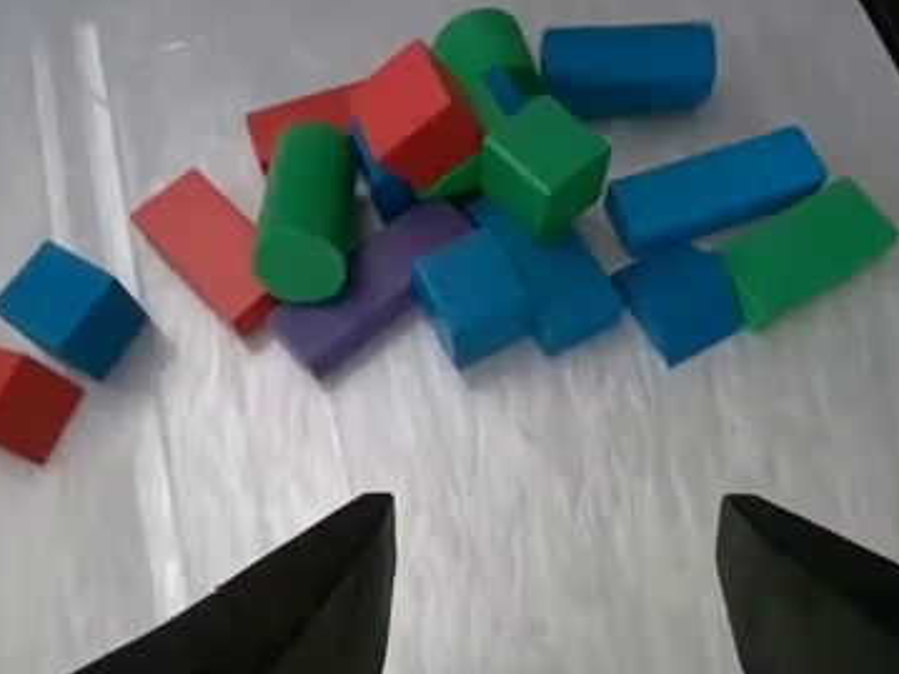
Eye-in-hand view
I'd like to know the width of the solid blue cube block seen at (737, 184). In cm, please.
about 2.8 cm
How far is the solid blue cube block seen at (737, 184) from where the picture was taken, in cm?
about 28.5 cm
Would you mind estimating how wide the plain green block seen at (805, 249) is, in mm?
about 31 mm
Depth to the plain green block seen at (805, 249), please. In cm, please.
about 27.5 cm
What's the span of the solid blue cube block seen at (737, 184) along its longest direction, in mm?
about 78 mm
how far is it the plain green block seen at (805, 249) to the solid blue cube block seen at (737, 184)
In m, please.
about 0.033 m
